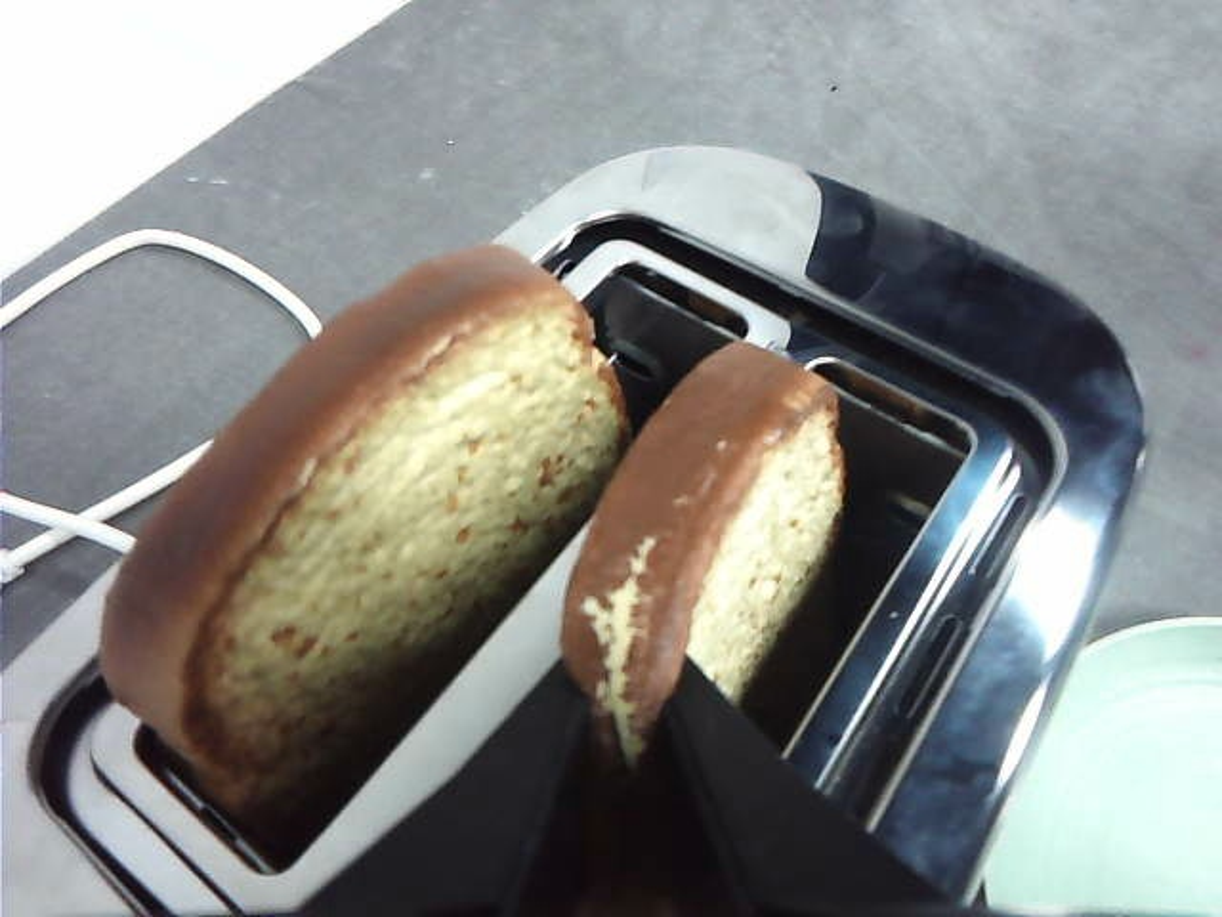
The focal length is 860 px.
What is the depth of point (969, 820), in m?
0.139
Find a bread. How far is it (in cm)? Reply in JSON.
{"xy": [375, 511], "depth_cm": 14.0}
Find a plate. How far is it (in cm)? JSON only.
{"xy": [1114, 812], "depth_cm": 30.9}
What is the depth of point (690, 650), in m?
0.125
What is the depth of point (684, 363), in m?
0.214
